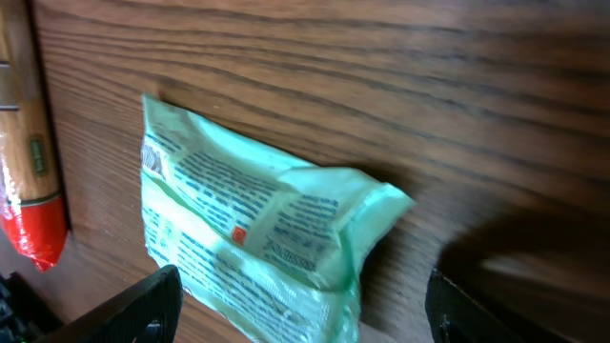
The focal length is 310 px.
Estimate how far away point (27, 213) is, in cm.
24.1
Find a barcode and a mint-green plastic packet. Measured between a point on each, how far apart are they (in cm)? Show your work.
Barcode: at (151, 155), depth ≈ 13.2 cm
Mint-green plastic packet: at (268, 223), depth ≈ 10.2 cm
Difference across the image ≈ 5.9 cm
Depth difference = 13.2 − 10.2 = 3.0 cm
Straight-line distance = √(difference across the image² + depth difference²) = √(5.9² + 3.0²) = 6.6 cm
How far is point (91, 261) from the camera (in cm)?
26.9
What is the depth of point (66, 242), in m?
0.294
